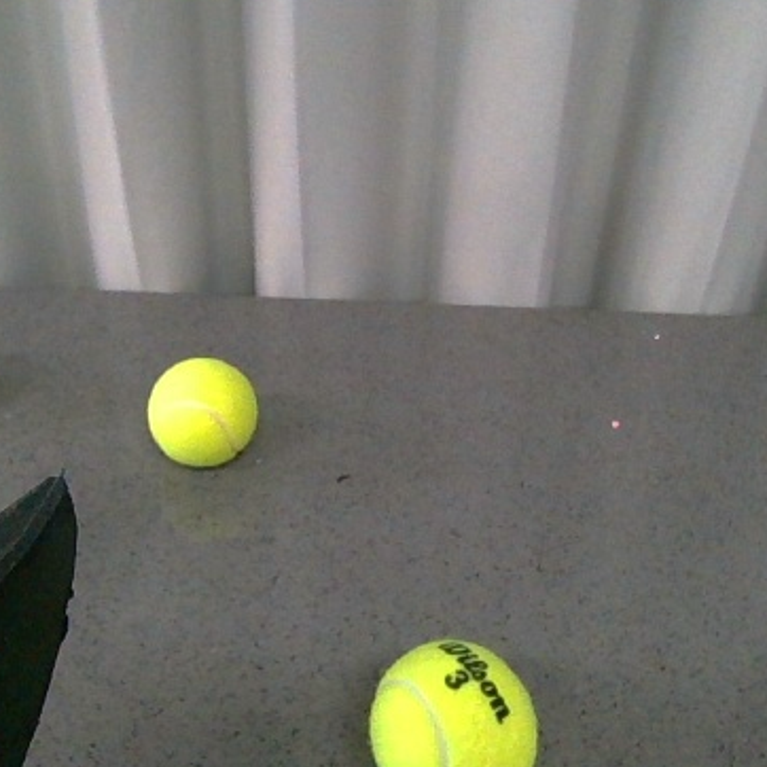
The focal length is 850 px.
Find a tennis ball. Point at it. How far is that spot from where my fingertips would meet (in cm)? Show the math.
Where the fingertips would meet: pixel (410, 507), depth ≈ 10.0 cm
Tennis ball: pixel (454, 719), depth ≈ 31.4 cm
Ahead = object depth - fingertip depth = 31.4 - 10.0 = 21.4 cm
Right of the fingertips ≈ 3.3 cm
Down from the fingertips ≈ 12.8 cm
Distance = √(ahead² + right² + down²) = √(21.4² + 3.3² + 12.8²) = 25.2 cm
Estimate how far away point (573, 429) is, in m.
0.574
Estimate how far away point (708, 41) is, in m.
0.621
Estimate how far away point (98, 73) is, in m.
0.632
